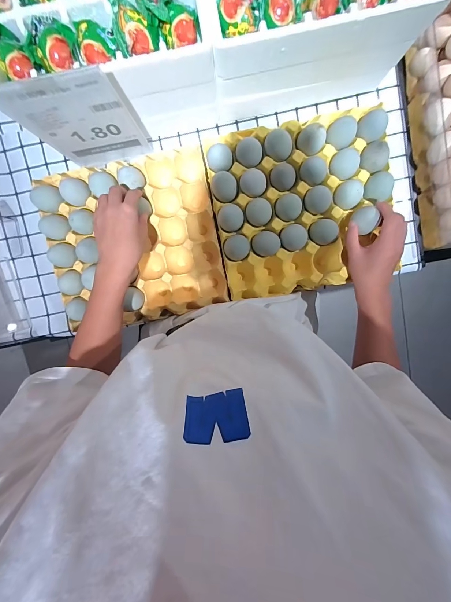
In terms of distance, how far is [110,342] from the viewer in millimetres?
375

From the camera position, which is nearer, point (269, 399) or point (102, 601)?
point (102, 601)

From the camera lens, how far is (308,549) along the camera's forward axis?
0.475 feet

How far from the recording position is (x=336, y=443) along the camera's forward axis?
0.628 feet

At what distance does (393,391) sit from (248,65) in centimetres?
46.4

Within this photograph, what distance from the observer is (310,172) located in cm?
42.6

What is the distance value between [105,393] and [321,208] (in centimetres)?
41.5

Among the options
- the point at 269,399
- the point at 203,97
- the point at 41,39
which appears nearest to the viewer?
the point at 269,399

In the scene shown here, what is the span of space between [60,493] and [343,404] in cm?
21.4

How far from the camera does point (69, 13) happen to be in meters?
0.333

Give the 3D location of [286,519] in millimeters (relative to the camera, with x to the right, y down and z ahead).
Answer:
(36, 130, 157)

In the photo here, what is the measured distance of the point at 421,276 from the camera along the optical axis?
1.772 metres

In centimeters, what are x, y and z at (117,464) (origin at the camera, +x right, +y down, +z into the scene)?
(-7.9, 11.9, 19.2)

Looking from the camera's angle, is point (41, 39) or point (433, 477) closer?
point (433, 477)

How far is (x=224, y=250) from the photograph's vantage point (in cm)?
45.3

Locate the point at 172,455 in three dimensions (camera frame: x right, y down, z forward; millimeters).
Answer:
(-38, 110, 189)

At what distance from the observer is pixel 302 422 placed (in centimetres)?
20.8

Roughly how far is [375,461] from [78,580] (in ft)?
0.619

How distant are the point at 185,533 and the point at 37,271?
1.864 feet

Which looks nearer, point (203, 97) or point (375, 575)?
point (375, 575)

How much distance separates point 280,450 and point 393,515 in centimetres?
7.0

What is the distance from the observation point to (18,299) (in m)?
0.537

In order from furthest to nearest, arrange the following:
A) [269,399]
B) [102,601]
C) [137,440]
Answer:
[269,399] > [137,440] > [102,601]
